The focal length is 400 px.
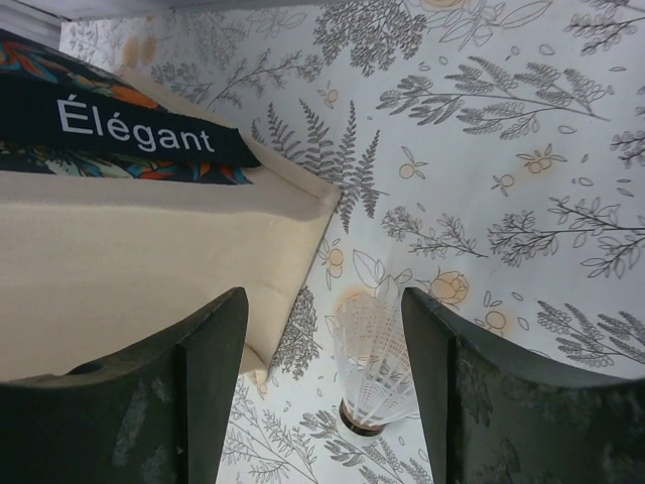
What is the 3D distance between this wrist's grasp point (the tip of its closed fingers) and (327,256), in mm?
97

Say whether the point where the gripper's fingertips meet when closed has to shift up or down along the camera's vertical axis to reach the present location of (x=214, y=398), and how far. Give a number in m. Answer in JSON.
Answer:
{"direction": "down", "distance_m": 0.022}

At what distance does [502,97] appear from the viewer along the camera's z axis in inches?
7.15

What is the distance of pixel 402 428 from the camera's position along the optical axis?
0.212 meters

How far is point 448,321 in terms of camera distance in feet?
0.344

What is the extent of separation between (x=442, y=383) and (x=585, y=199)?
114mm

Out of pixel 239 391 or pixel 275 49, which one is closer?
pixel 275 49

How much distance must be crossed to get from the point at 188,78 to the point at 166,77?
3.9 cm

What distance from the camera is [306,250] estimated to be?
246 mm

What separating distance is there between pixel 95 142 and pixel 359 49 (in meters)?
0.154

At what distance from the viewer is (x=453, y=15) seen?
0.197m

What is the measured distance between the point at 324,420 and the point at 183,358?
184mm

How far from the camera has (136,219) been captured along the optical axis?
0.534 feet

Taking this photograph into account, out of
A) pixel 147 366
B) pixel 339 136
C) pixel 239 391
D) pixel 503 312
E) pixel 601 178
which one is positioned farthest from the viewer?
pixel 239 391

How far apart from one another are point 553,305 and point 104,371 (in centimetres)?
16.8

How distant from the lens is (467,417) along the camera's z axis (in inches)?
3.18

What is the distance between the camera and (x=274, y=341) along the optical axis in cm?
26.5

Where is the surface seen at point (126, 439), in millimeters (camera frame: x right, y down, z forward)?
(-32, 31, 62)

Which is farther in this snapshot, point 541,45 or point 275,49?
point 275,49

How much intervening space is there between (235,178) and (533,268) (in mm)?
178

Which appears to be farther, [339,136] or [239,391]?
[239,391]

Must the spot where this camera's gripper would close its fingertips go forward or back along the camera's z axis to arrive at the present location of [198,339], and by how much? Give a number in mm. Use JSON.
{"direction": "back", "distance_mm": 55}

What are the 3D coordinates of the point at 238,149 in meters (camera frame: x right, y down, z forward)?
(-0.060, -0.065, 0.267)

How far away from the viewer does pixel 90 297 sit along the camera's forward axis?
0.172 meters

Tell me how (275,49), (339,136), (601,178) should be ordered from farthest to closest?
1. (275,49)
2. (339,136)
3. (601,178)

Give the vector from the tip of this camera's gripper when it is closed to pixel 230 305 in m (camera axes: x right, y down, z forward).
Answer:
(-0.029, -0.001, -0.024)

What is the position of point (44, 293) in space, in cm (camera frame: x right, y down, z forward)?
(-11.5, 1.9, 15.9)
